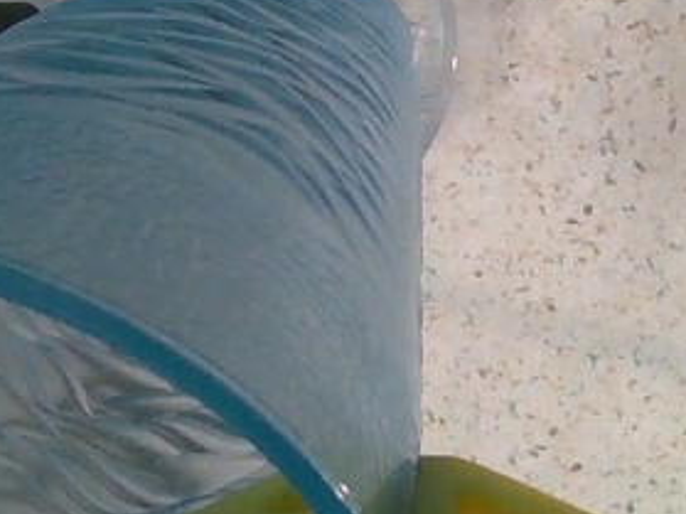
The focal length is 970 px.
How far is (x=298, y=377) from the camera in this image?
7.4cm

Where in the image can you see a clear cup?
[87, 313]

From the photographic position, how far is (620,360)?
1.141 feet

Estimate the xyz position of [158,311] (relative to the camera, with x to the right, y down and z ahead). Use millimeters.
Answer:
(-13, 4, 68)

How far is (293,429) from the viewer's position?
0.229 ft

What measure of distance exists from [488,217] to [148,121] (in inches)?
10.51

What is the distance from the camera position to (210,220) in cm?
8.1

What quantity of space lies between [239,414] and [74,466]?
0.237ft

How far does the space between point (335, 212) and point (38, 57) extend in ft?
0.12

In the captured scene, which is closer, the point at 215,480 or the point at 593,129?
the point at 215,480

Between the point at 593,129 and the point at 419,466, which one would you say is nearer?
the point at 419,466

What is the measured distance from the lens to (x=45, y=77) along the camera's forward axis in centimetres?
9.7

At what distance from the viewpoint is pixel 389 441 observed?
0.08 metres

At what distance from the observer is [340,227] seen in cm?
9.8

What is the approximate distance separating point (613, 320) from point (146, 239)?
0.29 metres

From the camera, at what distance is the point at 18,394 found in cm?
13.1

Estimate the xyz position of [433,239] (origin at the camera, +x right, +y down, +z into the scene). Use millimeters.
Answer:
(34, -7, 359)

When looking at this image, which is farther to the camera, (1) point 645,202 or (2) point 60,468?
(1) point 645,202
